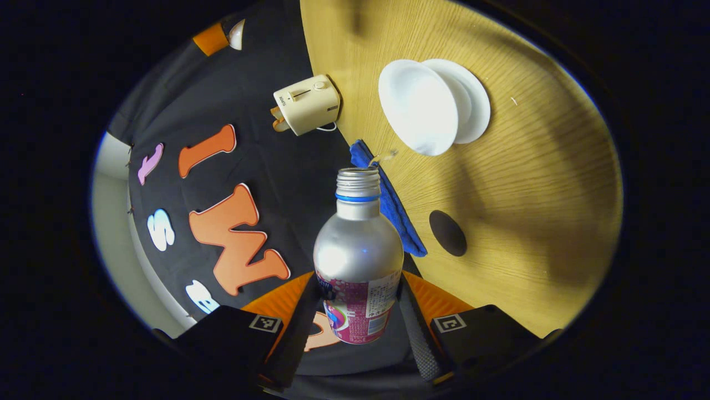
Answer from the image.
If I'm looking through this camera, how far away is the blue cloth located at (388, 203)? Reply in plain English.
From the look of it, the blue cloth located at (388, 203) is 41.9 centimeters from the camera.
I want to know how far the cream toaster located at (306, 104) is from the camera. Reply in plain English.
The cream toaster located at (306, 104) has a depth from the camera of 35.7 centimeters.
What's the distance to the dark round coaster located at (447, 233) from the camera position? Reply in plain English.
The distance between the camera and the dark round coaster located at (447, 233) comes out to 25.9 centimeters.
Depth difference? pixel (442, 218) vs. pixel (497, 255). Reply in plain English.
Subtracting the depth of pixel (497, 255) from that of pixel (442, 218) gives 10.2 centimeters.
What's the depth of pixel (432, 198) in this frame? Reply in plain English.
The range from the camera to pixel (432, 198) is 25.9 centimeters.
Find the distance between pixel (405, 278) and the camera. Reply in plain English.
The depth at pixel (405, 278) is 12.1 centimeters.
How far from the camera would you say pixel (300, 260) is? Reply in plain English.
The depth of pixel (300, 260) is 49.1 centimeters.
I want to know how far pixel (208, 211) is from the camera. Reply in plain English.
The distance between the camera and pixel (208, 211) comes out to 47.0 centimeters.
